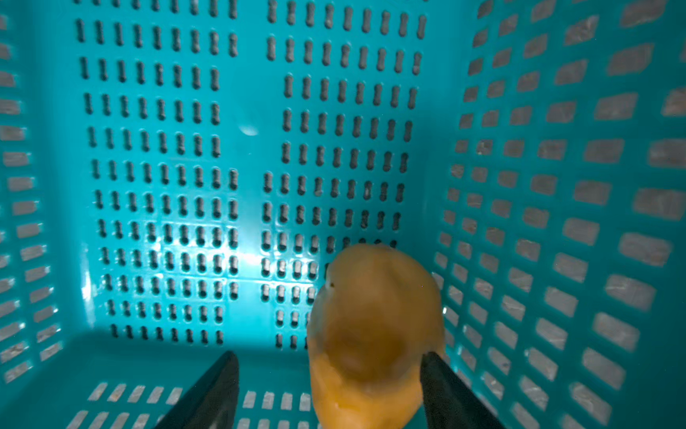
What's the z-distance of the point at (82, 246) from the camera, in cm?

Approximately 14.8 centimeters

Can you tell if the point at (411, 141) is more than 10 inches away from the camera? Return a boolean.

False

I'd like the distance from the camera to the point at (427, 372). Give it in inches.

Approximately 3.5 inches

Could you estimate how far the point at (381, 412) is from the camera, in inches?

Approximately 4.2 inches

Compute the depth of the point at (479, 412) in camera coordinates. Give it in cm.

Approximately 6.7 centimeters

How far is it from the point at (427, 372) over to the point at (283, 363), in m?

Approximately 0.111 meters

